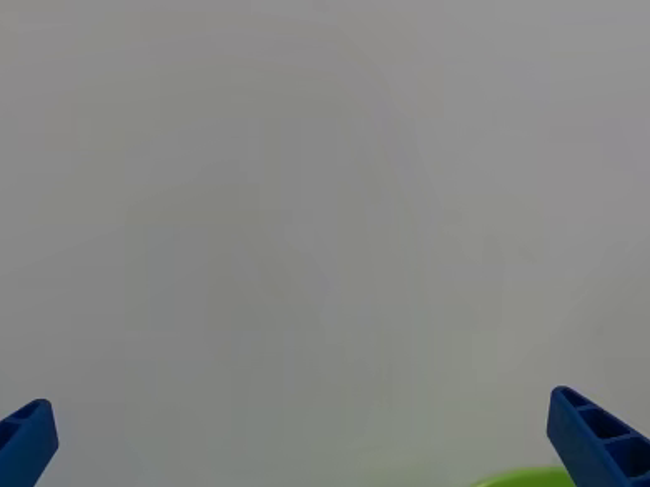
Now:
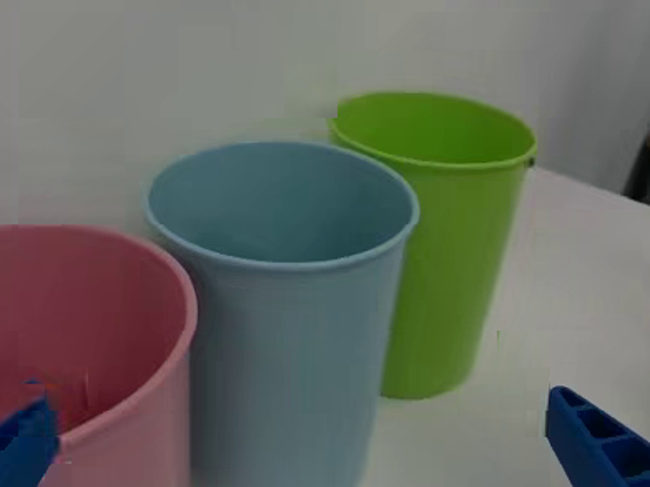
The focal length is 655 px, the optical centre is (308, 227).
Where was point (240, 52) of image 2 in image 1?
[283, 418]
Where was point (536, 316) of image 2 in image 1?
out of view
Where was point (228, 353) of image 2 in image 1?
out of view
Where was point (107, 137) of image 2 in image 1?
out of view
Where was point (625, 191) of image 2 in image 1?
out of view
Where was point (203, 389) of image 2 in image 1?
out of view
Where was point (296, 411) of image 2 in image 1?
out of view
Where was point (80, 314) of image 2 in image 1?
out of view
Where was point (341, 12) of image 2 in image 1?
[466, 330]
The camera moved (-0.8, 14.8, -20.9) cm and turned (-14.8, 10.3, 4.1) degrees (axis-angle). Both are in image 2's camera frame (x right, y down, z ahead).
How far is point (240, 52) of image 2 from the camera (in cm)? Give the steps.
In image 1: (283, 418)
Lens distortion: small
With the camera's turn undone = (283, 418) rotated by (14.8, -10.3, -4.1) degrees = (174, 251)
Parallax in y = 251 - 52 = 199 px
Pixels from centre = 251 - 227 = 24 px
Depth = (focal length · move down - pixels from centre · move ahead) / parallax = (655 · 14.8 - 24 · (-20.9)) / 199 = (9694 - (-501.6)) / 199 = 10195.6 / 199 = 51.2 cm
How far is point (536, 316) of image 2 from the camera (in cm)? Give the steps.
In image 1: out of view, so can't triangulate
Depth by eye ≈ 66.9 cm
